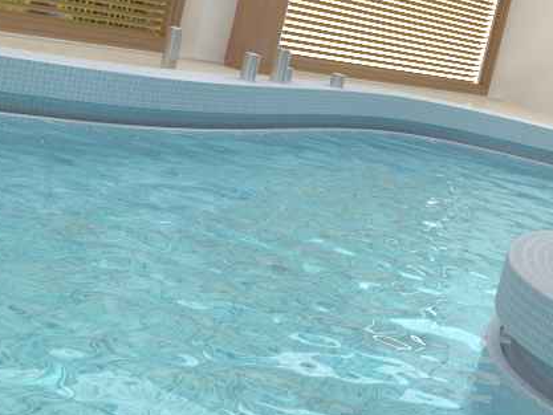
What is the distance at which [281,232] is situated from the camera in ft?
17.9

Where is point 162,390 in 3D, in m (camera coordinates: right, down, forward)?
(-0.30, 0.49, 3.26)

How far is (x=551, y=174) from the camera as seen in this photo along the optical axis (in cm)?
1004

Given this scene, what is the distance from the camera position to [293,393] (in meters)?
3.45

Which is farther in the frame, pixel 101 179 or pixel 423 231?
pixel 423 231

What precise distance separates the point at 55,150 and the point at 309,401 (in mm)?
3127

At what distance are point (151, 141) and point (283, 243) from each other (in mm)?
2062

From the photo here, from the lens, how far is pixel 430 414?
11.5ft

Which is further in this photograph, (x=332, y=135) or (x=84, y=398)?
(x=332, y=135)

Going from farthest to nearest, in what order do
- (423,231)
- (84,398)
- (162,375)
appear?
(423,231)
(162,375)
(84,398)

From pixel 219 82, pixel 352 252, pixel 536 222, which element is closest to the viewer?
pixel 352 252

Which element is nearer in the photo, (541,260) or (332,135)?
(541,260)

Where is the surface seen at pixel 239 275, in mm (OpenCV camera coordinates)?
(-139, 258, 4581)

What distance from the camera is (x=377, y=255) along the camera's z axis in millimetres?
5441

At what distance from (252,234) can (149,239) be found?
2.08 ft

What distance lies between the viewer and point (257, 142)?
7987 millimetres

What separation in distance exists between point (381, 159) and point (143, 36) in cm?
238

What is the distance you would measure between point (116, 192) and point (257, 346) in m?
1.92

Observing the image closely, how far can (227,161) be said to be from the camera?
276 inches

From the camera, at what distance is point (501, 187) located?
336 inches

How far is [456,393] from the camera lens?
12.3ft

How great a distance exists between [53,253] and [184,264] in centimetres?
51

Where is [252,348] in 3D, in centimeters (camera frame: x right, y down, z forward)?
(-7, 44, 376)
